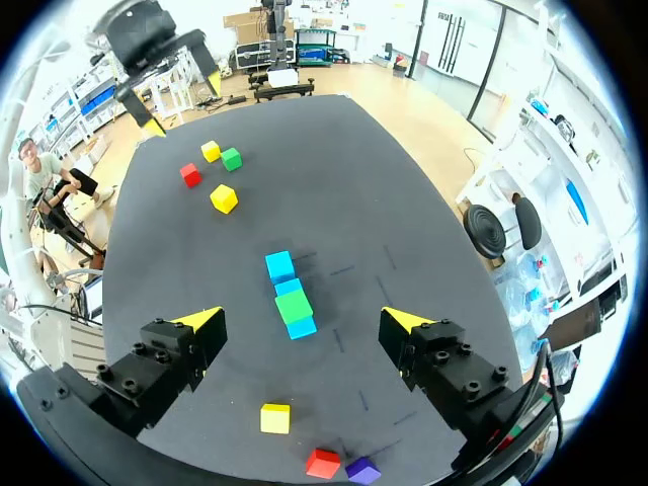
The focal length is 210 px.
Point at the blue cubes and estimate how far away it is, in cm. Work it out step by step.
Location: (280, 265)
Edges: (276, 253), (284, 280)
Apparent size = √((284 − 276)² + (280 − 253)²) = 28 px
Physical size ≈ 3.5 cm
Depth = focal length × physical size / apparent size = 210 × 3.5 / 28 = 26.2 cm
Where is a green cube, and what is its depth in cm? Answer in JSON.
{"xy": [295, 305], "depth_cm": 20.5}
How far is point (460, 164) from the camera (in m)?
1.628
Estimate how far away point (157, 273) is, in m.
0.270
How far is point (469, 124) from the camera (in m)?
2.177
